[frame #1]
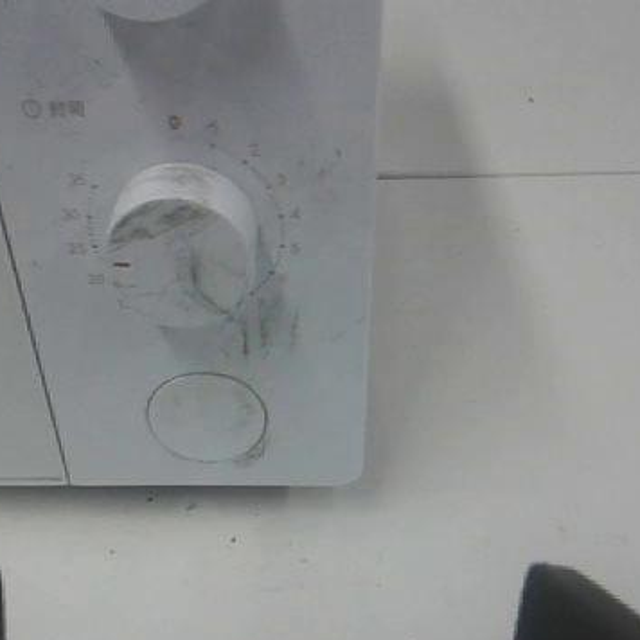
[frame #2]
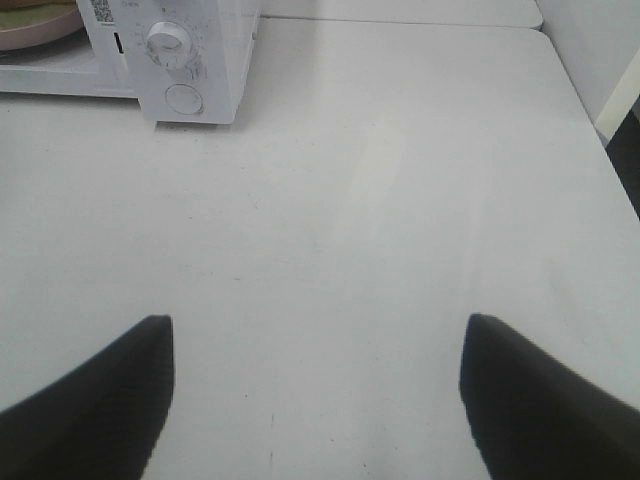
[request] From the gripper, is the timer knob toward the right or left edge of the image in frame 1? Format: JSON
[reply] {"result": "left"}
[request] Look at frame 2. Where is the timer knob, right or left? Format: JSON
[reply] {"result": "left"}
